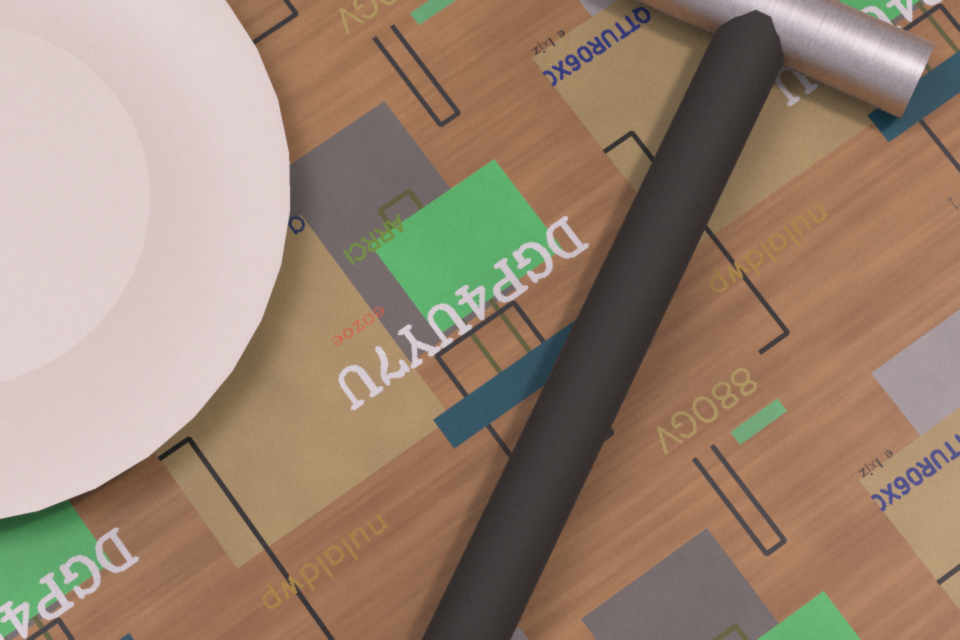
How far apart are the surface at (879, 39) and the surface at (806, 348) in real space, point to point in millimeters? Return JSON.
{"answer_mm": 103}
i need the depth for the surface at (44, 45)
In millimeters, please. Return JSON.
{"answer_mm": 883}
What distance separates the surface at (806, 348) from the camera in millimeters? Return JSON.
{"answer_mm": 862}
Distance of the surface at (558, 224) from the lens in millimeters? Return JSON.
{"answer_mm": 872}
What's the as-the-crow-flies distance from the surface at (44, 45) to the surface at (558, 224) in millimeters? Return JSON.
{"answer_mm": 182}
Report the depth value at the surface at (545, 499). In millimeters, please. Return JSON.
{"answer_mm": 823}
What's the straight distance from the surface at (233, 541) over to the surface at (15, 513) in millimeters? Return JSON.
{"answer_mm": 69}
